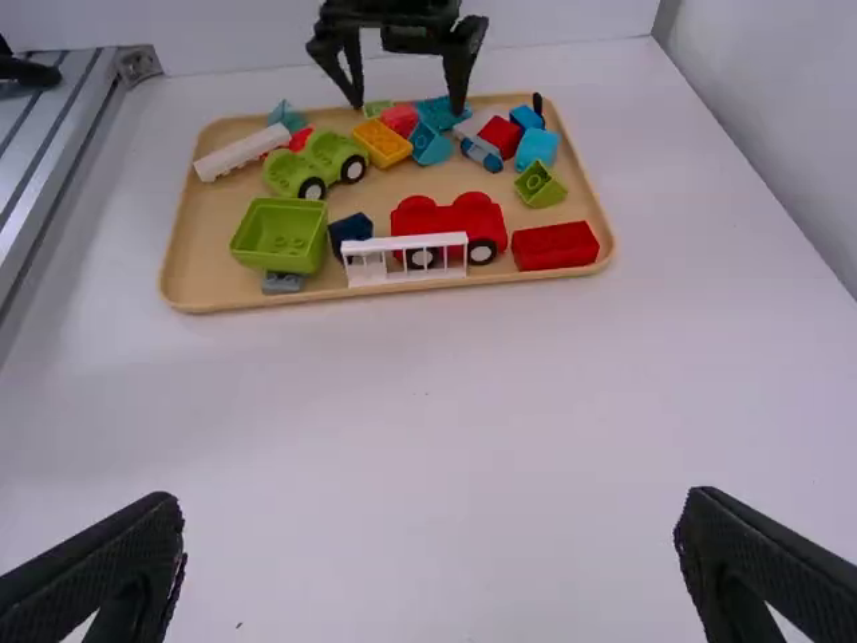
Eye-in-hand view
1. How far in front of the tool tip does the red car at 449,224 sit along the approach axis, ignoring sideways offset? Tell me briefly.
That'd be 35.4 cm.
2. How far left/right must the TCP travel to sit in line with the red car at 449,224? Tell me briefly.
Approximately 1.3 cm right.
